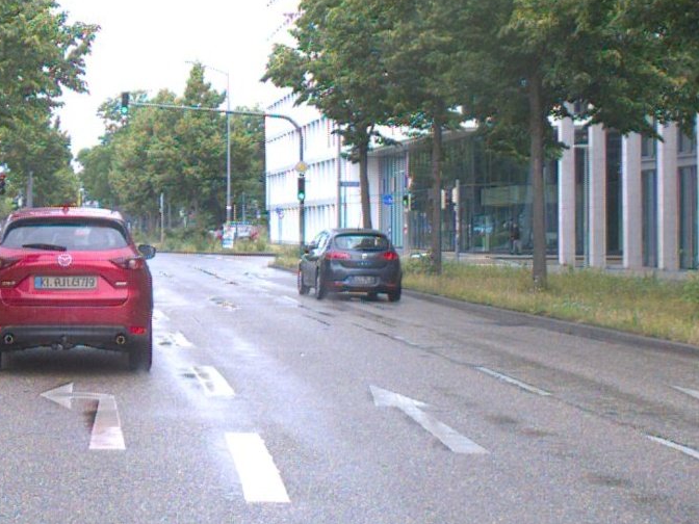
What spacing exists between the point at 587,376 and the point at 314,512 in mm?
8558

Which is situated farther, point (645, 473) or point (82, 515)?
point (645, 473)

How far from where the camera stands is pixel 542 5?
32149 mm

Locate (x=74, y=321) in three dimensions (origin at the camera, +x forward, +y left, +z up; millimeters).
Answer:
(16287, 2682, -566)

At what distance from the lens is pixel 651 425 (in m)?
13.6

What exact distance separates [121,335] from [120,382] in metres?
0.46

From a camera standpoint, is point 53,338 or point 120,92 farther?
point 120,92

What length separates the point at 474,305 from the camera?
106 feet

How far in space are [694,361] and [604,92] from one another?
48.1ft

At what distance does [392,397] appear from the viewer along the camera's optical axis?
51.4 ft

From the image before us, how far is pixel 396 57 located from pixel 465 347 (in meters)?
22.1

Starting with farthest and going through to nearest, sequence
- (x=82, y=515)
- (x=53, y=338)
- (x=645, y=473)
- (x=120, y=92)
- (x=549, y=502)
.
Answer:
(x=120, y=92)
(x=53, y=338)
(x=645, y=473)
(x=549, y=502)
(x=82, y=515)

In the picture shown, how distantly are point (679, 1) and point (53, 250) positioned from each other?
1244cm

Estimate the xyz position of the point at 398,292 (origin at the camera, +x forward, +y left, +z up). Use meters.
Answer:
(34.89, -0.99, -0.60)

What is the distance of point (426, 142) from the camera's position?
150 feet

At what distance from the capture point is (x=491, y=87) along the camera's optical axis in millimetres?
35551

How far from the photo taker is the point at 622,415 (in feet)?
47.4

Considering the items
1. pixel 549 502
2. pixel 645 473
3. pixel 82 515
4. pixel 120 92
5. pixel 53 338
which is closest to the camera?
pixel 82 515

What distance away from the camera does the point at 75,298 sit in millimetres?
16350

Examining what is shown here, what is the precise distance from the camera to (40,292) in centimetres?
1629

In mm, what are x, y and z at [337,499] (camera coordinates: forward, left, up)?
(9700, 75, -1294)

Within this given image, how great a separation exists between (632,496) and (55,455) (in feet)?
12.3
